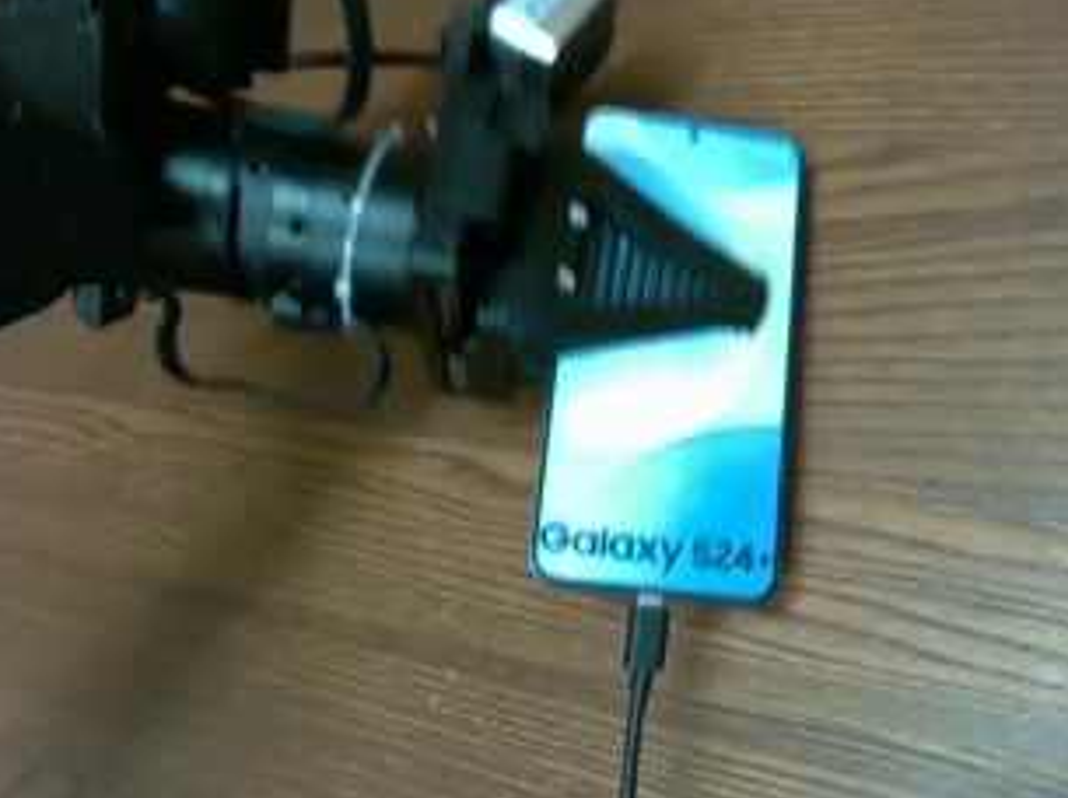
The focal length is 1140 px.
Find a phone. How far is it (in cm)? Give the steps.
Position in the image: (674, 407)
Opposite edges: (591, 346), (792, 372)
Size in the image = √((792 - 591)² + (372 - 346)²) = 203 px
Physical size ≈ 6.3 cm
Distance = focal length × physical size / size in the image = 1140 × 6.3 / 203 = 35.4 cm
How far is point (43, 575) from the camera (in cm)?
50.9
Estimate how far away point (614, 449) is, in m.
0.346
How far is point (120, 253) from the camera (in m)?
0.301
